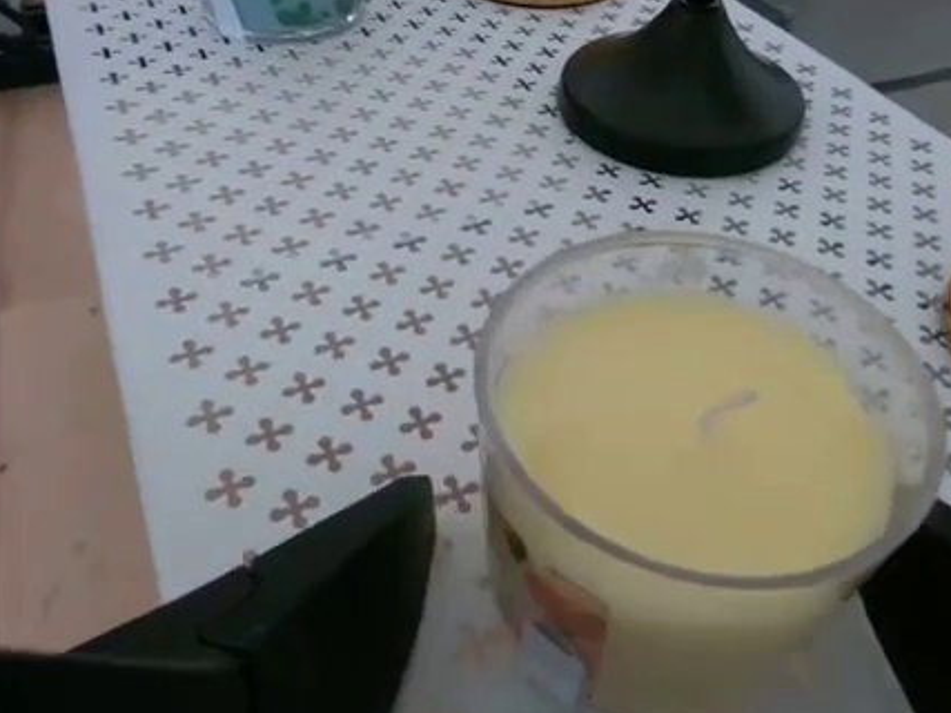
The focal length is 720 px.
Q1. Which way is the black holder at pixel (682, 105) from the gripper, left or right?
A1. That's right.

Q2. wrist cam: the yellow cup at pixel (693, 486) above or below the jaws' center line, how far
I need it in centimeters.
A2. Offset is 1.8 centimetres up.

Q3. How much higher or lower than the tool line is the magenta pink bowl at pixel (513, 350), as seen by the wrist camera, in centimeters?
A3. I can't spot any magenta pink bowl.

